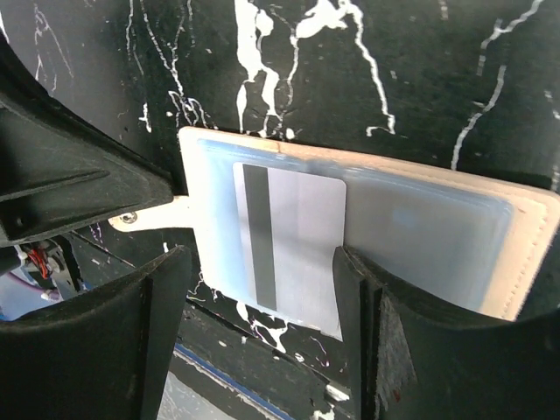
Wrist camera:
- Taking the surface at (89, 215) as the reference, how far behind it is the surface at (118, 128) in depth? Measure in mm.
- 30 millimetres
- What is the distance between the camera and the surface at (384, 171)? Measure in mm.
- 130 millimetres
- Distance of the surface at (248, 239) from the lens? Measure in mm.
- 181 millimetres
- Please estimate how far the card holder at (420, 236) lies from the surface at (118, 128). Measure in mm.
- 180 millimetres
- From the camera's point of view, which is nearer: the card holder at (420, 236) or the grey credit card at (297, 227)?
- the card holder
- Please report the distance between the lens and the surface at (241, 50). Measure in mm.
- 141 millimetres
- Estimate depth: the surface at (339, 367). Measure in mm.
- 200 millimetres
